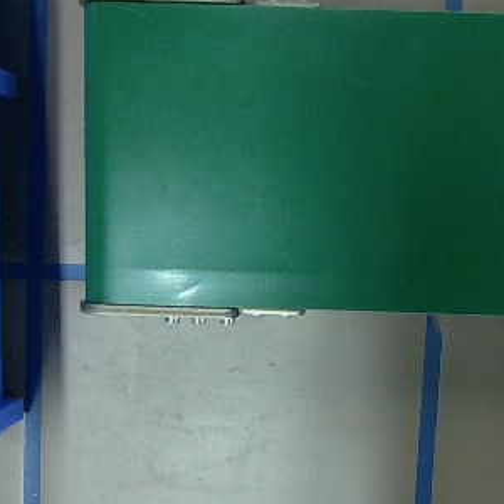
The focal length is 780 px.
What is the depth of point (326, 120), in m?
0.390
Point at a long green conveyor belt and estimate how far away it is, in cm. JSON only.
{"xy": [291, 160], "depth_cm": 39.2}
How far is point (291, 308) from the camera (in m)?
0.397
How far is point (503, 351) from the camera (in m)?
0.468
